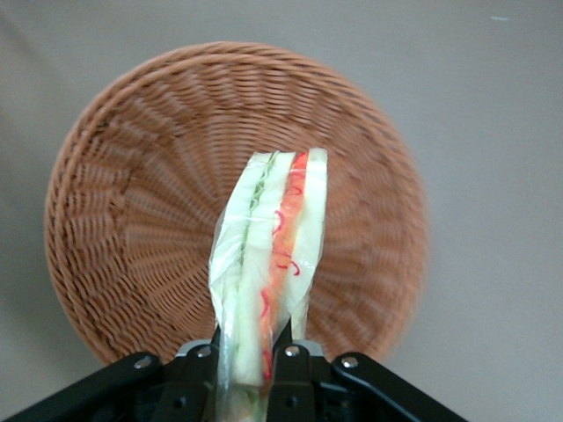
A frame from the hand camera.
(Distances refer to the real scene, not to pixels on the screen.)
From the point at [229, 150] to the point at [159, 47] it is 108 mm.
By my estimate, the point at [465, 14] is 275 mm from the camera.
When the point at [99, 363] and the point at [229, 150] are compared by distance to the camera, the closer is the point at [229, 150].
